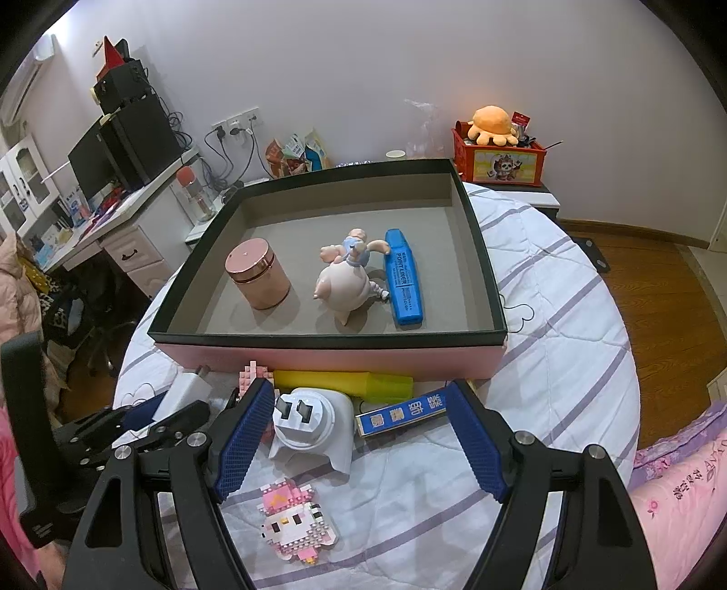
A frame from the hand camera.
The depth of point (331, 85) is 0.82 meters.
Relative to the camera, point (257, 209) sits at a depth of 0.35 meters.
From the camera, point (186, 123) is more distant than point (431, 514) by 0.77 meters.
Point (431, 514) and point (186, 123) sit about 1.53 meters from each other.
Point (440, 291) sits 0.24 meters from the camera.
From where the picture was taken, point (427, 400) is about 0.17 meters away.
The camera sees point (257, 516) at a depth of 0.15 meters.
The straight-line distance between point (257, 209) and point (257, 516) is 0.36 meters.
